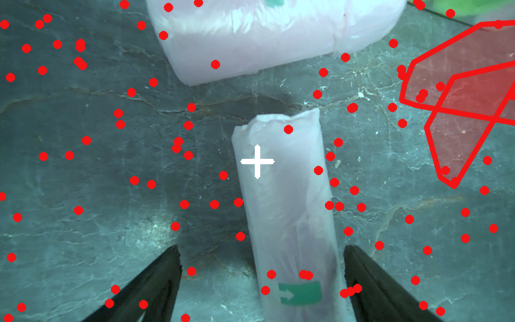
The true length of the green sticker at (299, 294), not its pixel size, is 2.0cm.
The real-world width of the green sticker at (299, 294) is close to 1.0cm.
